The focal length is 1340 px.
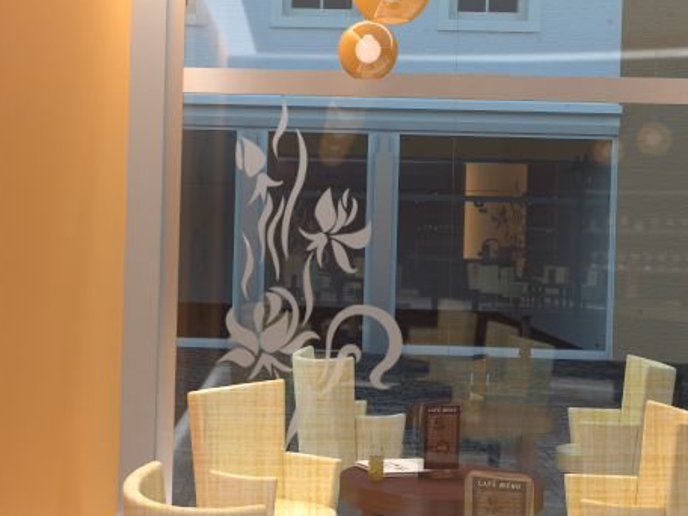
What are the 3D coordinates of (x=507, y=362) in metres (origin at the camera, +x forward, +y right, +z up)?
(7.63, 0.91, -0.59)

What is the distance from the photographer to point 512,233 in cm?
761

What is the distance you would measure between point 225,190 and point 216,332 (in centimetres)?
81

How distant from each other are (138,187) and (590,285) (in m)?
2.60

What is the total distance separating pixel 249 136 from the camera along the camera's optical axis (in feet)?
24.8

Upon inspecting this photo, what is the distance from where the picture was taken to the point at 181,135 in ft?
24.7

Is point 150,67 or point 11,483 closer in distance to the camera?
point 11,483

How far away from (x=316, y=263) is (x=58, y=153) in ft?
8.09

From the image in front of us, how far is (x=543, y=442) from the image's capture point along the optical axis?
764 centimetres

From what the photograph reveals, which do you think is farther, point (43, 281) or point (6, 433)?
point (43, 281)

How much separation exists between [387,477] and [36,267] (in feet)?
5.97

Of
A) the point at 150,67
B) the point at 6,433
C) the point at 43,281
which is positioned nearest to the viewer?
the point at 6,433

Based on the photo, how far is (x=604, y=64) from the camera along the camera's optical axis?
7.61 metres

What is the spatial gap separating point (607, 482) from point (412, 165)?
2.26 m

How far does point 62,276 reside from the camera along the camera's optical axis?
5.57 meters

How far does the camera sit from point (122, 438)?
24.6 ft

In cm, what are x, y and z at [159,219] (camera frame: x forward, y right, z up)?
(746, -104, 22)

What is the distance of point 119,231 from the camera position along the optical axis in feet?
23.8

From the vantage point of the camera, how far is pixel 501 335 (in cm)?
762

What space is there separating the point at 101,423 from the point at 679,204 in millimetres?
3418

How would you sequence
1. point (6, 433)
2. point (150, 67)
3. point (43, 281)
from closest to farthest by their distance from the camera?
point (6, 433) < point (43, 281) < point (150, 67)

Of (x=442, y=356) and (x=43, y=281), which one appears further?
(x=442, y=356)

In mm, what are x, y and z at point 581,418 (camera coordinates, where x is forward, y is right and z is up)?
(7646, 1326, -901)
